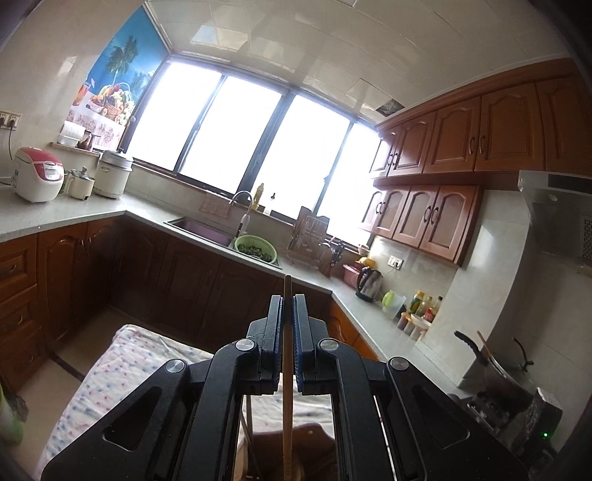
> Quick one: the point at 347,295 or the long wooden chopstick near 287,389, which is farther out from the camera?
point at 347,295
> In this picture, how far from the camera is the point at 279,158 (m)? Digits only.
1.99
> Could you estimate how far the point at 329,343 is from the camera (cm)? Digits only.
8
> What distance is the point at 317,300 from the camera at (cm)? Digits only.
141
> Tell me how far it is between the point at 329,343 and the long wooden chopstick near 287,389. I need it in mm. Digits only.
46
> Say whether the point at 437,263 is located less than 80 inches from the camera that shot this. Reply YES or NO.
YES
